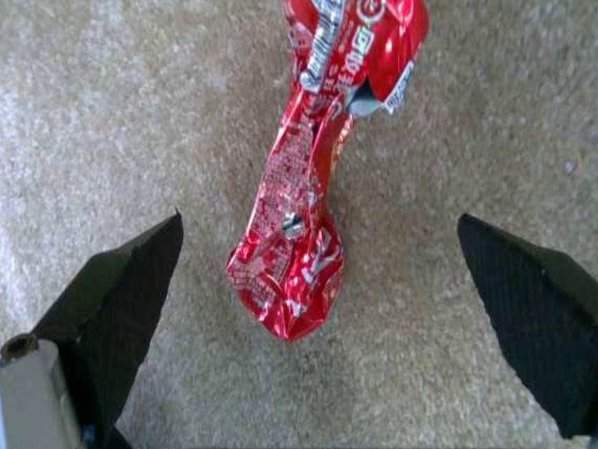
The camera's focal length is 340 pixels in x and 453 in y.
Okay, the point at (279, 358) versus the point at (444, 58): which one's closer to the camera?
=> Pretty sure it's the point at (444, 58).
Okay, the point at (542, 301) versus the point at (42, 77): which one's closer to the camera?
=> Pretty sure it's the point at (542, 301).
Okay, the point at (42, 302) versus the point at (536, 160): which one's closer to the camera?
=> Pretty sure it's the point at (536, 160).
How far is it from the point at (42, 77) over to the point at (42, 302)?
=> 126 mm
